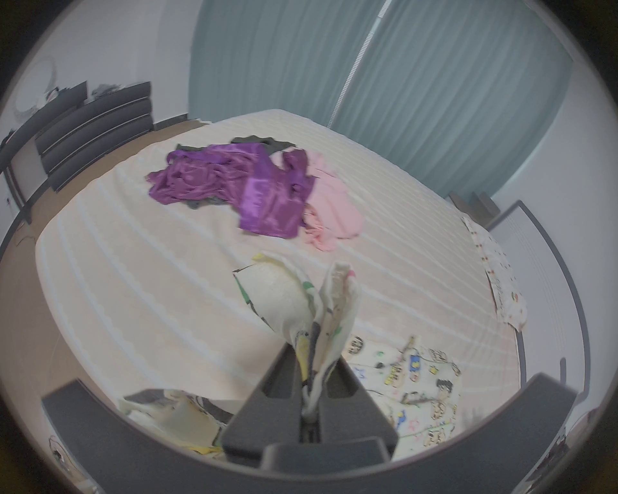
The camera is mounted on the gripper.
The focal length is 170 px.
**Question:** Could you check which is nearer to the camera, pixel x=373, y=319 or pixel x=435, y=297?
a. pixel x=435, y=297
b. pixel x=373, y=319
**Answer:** b

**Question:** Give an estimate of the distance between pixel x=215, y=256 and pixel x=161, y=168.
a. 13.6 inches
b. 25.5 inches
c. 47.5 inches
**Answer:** a

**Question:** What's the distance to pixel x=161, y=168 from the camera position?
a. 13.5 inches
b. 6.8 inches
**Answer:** a

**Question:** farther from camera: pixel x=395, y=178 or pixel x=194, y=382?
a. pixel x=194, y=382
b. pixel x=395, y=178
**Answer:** b

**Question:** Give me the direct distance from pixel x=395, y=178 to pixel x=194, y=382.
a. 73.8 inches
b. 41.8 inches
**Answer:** b

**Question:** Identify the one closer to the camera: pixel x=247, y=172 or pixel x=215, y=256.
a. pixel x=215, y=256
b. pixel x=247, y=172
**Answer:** a

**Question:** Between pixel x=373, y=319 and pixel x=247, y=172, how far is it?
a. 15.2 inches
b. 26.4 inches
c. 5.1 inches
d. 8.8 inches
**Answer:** a

